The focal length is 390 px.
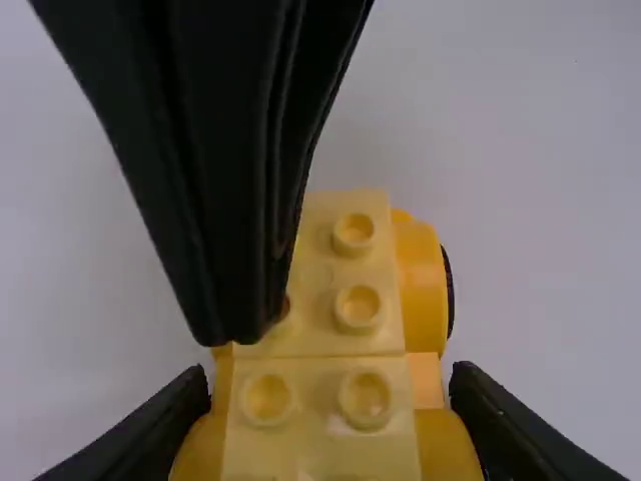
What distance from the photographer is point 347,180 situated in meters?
0.150

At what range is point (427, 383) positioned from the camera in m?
0.081

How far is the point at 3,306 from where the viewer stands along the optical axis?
4.82 inches

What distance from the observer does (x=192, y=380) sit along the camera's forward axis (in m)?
0.080

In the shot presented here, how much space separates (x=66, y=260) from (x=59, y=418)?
52 millimetres

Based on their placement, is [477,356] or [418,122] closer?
[477,356]

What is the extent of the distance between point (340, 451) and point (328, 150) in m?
0.121

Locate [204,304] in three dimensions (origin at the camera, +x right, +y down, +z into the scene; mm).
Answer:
(-19, 9, 61)

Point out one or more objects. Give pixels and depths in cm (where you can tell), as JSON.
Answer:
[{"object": "studs", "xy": [359, 308], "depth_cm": 7.0}, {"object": "dark tyre", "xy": [449, 292]}]

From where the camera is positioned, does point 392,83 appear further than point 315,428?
Yes

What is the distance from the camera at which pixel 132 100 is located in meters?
0.044

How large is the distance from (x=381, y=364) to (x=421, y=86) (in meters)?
0.153

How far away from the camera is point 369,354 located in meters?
0.066

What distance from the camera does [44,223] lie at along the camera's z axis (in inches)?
5.50

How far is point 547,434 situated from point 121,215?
142 millimetres

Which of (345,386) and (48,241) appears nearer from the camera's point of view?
(345,386)

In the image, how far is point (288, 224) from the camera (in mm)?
63

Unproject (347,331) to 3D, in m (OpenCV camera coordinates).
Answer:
(0.003, 0.015, 0.067)
